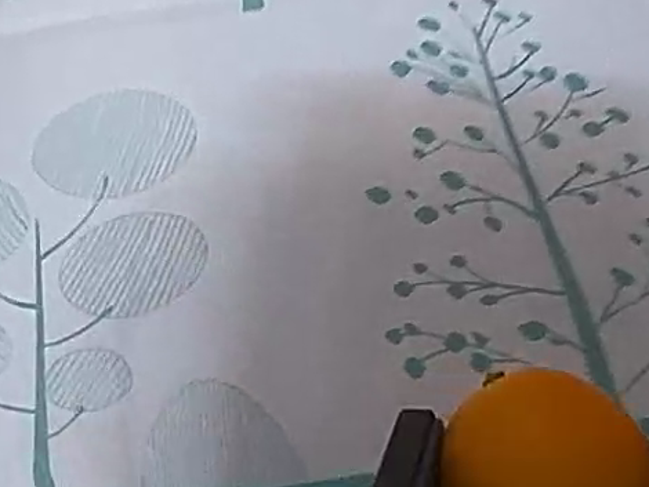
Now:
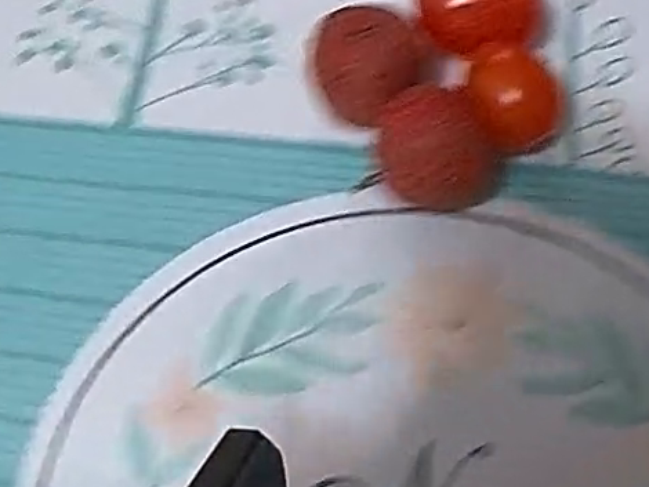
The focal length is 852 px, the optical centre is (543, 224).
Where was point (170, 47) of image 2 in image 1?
[609, 307]
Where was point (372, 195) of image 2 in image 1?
out of view
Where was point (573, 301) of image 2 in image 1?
out of view
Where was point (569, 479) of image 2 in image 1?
out of view
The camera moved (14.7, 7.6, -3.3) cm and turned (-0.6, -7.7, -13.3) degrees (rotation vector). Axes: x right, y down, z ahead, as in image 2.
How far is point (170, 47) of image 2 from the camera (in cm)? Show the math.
Same point in image 1: (609, 307)
Lens distortion: too large to triangulate
Estimated depth: about 23.0 cm
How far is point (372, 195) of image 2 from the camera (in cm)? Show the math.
Same point in image 1: out of view, so can't triangulate
Estimated depth: about 22.2 cm
